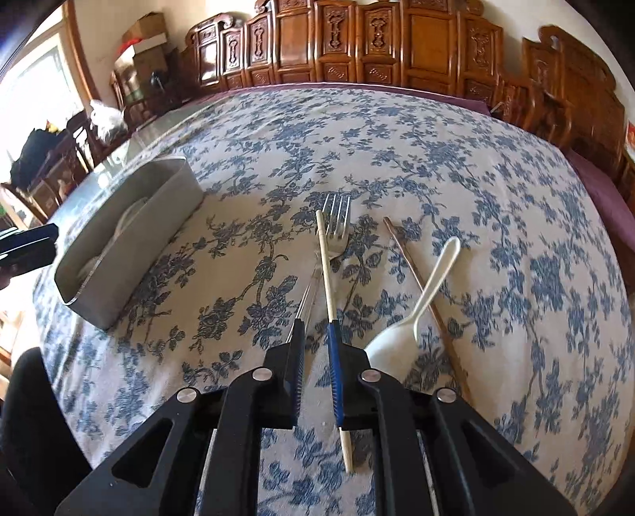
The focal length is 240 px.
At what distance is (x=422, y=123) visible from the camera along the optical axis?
1.108ft

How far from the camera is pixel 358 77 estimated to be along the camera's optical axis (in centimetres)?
92.6

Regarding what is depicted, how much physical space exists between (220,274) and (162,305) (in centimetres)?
6.4

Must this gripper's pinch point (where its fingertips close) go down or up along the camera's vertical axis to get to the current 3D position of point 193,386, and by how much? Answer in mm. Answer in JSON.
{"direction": "down", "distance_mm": 47}

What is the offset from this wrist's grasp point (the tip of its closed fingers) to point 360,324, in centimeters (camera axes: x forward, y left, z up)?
(3.0, -2.9, -0.1)

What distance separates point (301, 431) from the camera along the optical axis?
0.122m

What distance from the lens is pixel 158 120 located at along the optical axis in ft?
2.285

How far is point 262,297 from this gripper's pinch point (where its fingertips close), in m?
0.067

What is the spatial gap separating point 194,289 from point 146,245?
0.259ft

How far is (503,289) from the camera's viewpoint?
0.156 metres

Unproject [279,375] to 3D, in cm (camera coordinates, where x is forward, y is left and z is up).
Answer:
(8.2, 1.3, -3.9)

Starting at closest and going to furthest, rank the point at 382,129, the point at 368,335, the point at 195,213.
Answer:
the point at 368,335 → the point at 195,213 → the point at 382,129

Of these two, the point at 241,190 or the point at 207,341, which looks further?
the point at 241,190

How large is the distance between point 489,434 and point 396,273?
5.57 inches

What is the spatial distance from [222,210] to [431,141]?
0.300 meters

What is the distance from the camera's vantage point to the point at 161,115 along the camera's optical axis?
3.928 ft

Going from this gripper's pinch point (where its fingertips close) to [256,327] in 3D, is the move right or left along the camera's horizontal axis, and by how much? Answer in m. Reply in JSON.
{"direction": "left", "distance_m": 0.043}

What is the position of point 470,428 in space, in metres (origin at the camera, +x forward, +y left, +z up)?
(0.050, -0.046, -0.048)

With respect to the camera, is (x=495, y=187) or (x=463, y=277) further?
(x=495, y=187)

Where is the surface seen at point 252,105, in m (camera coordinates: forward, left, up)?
(0.492, 0.158, 0.401)

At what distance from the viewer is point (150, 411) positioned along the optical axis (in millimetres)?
130

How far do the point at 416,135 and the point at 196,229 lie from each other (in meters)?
0.329

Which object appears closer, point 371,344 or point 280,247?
point 371,344

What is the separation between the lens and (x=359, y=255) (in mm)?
190

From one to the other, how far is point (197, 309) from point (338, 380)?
0.144 m

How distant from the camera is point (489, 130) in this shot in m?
0.328

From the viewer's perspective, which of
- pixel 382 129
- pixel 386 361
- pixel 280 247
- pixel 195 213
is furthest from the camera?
pixel 382 129
